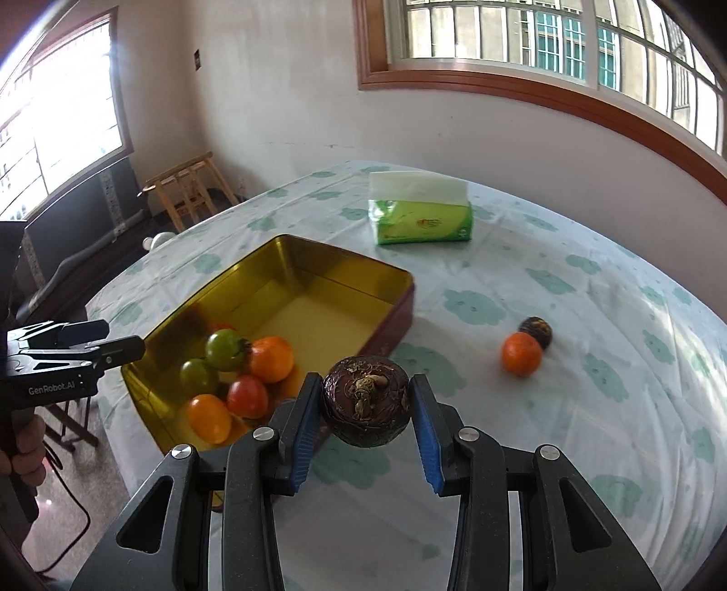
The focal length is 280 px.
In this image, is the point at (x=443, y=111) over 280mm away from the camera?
yes
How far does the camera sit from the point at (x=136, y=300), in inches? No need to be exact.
about 13in
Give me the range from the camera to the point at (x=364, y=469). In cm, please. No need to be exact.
about 17cm
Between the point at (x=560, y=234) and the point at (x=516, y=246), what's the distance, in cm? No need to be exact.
about 12cm
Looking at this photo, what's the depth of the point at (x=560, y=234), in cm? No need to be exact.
about 38cm
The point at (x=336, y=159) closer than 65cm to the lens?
no
